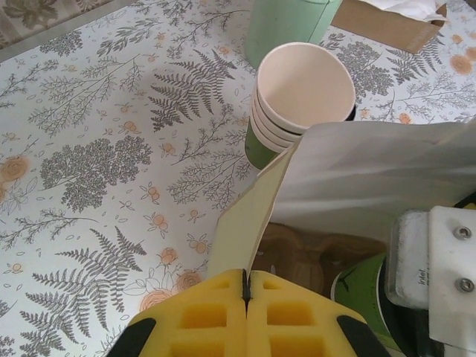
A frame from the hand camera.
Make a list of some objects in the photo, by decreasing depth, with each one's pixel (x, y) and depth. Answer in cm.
- brown cardboard box: [358, 17], 45.3 cm
- light green bucket: [273, 23], 35.2 cm
- brown cardboard cup holder: [312, 262], 32.2 cm
- green paper cup: [259, 151], 31.8 cm
- green paper cup: [300, 86], 30.0 cm
- white paper bag: [356, 178], 18.4 cm

